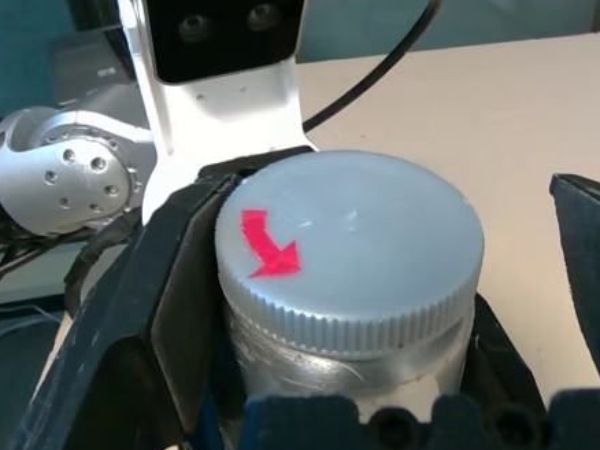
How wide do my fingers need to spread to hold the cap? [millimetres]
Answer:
47
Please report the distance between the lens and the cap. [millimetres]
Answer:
98
